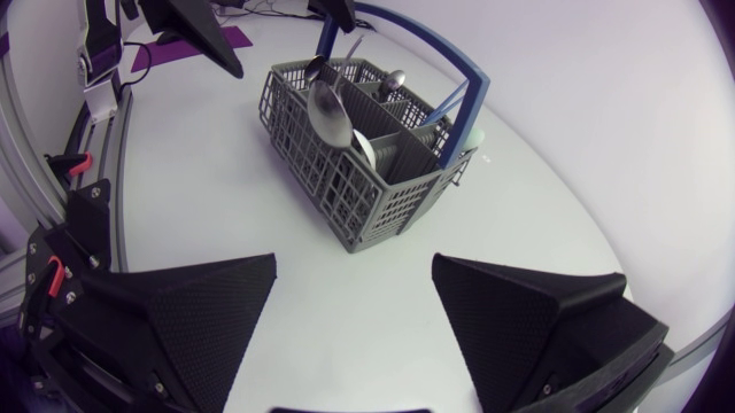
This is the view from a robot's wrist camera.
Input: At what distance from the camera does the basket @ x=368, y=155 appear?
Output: 21.3 cm.
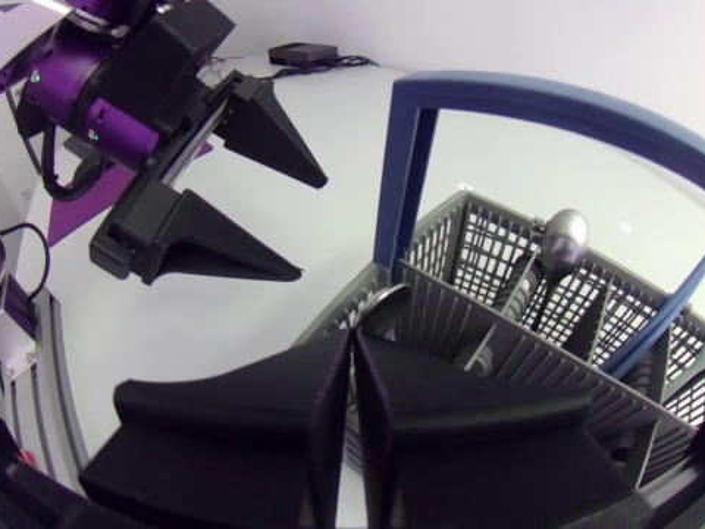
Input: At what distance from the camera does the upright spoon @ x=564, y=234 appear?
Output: 15.6 cm.
